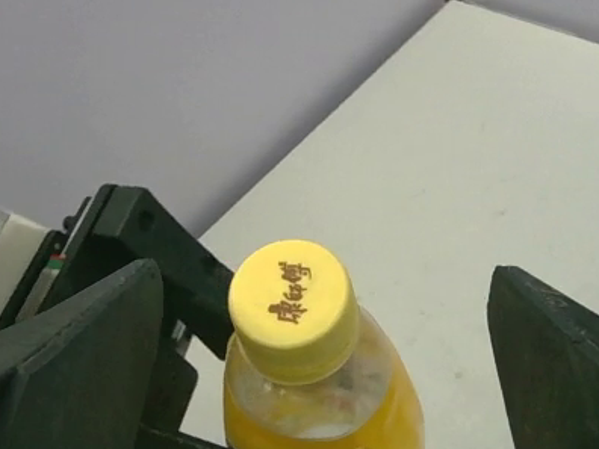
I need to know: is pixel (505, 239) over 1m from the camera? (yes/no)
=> No
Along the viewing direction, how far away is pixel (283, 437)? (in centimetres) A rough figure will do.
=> 21cm
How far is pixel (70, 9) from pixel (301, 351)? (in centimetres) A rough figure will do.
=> 54cm
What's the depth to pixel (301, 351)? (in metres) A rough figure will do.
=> 0.15m
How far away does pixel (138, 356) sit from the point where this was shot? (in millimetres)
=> 134mm
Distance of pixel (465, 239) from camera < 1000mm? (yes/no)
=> Yes
